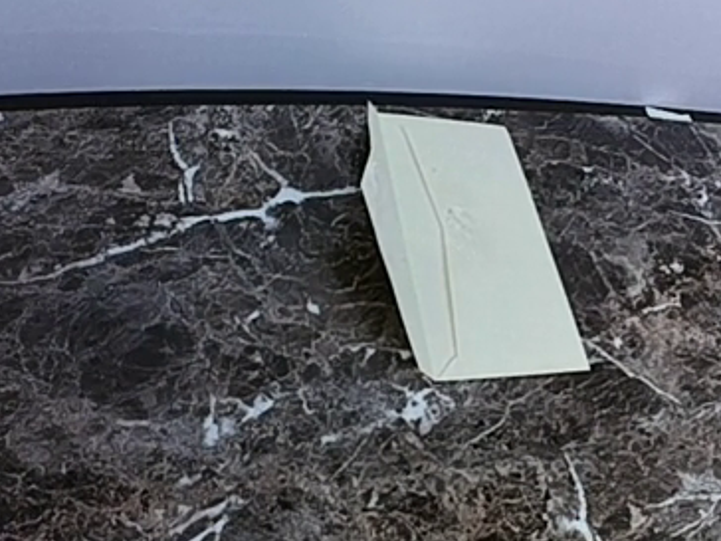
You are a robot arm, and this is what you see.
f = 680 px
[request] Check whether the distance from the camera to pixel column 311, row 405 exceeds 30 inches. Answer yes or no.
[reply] No.
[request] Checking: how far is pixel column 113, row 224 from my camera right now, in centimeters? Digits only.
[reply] 40
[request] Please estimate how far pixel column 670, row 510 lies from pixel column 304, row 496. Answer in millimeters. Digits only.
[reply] 229
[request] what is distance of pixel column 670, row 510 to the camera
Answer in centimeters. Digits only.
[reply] 38
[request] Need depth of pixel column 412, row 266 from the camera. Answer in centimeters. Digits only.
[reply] 43
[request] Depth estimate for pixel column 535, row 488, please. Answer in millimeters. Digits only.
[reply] 371
